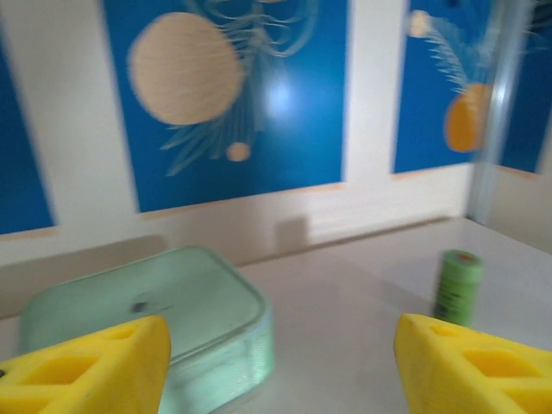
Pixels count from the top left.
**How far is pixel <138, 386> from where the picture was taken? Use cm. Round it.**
It's about 8 centimetres away.

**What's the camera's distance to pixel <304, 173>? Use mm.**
Close to 689 millimetres.

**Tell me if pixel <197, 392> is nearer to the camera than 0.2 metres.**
No

